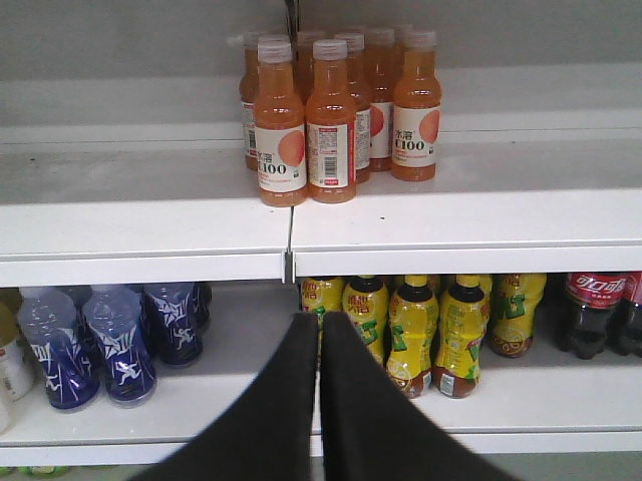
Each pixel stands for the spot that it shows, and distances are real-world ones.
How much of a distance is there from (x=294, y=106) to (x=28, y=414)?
1.929ft

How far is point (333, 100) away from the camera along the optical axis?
0.592 m

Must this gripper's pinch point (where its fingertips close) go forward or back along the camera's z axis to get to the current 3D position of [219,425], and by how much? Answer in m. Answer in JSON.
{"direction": "back", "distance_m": 0.049}

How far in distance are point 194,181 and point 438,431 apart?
0.687 m

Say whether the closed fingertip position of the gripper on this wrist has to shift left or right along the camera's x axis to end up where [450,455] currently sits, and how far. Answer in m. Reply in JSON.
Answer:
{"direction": "right", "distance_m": 0.017}

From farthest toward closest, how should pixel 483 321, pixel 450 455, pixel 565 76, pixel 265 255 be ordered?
pixel 565 76 → pixel 483 321 → pixel 265 255 → pixel 450 455

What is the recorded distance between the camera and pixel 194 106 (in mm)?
820

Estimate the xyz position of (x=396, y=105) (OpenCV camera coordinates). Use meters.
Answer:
(0.107, -0.161, 0.676)

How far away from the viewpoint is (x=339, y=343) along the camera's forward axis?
0.099m

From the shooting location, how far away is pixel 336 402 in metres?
0.082

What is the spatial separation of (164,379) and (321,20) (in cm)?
61.2

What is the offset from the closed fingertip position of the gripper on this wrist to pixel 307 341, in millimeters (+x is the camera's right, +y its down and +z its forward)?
(-2, -6, -21)

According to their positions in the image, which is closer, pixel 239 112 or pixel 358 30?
pixel 358 30

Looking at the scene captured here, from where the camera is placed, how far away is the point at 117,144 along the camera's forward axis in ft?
2.763

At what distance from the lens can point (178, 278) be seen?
0.552 meters

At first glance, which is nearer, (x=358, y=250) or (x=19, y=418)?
(x=358, y=250)

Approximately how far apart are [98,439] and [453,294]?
0.525 meters

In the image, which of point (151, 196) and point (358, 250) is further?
point (151, 196)

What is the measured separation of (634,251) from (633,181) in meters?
0.190

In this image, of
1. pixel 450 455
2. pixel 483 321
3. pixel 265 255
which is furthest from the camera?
pixel 483 321

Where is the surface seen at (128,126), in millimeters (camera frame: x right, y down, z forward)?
(-316, -162, 832)

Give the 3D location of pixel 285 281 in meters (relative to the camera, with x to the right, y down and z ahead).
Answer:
(-0.037, 0.064, 0.550)

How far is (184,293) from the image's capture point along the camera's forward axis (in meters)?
0.765

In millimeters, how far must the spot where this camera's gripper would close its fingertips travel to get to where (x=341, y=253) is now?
426

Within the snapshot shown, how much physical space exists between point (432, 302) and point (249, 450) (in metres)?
0.631

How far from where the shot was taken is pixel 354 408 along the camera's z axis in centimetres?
7.6

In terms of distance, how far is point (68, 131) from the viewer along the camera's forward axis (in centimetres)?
83.9
